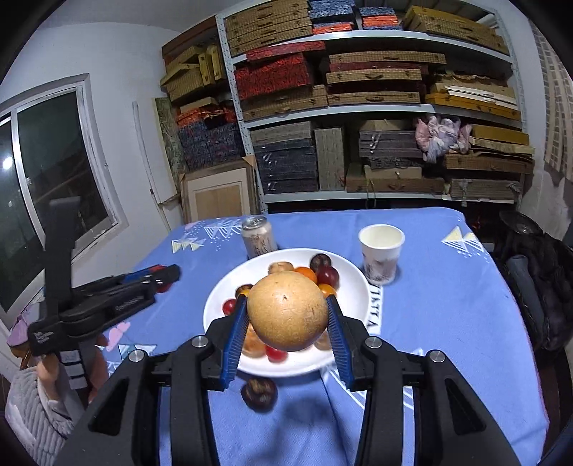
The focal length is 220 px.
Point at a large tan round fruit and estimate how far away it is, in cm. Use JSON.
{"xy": [287, 311], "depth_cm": 10.1}
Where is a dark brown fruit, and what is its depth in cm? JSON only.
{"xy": [259, 393], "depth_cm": 20.9}
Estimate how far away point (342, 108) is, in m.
1.02
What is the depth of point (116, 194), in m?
1.08
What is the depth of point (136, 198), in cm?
123.0
